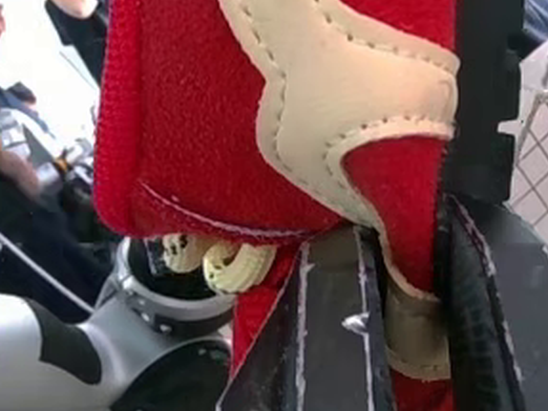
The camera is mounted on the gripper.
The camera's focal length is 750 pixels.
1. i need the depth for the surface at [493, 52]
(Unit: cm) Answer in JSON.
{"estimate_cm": 10.7}
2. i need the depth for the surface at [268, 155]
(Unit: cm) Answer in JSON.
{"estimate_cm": 8.7}
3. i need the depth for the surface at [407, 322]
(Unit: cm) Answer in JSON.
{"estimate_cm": 8.8}
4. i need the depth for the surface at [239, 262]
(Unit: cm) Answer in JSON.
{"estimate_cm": 10.2}
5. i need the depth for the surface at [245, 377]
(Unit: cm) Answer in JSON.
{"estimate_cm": 7.1}
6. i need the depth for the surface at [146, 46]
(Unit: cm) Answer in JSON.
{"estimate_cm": 8.8}
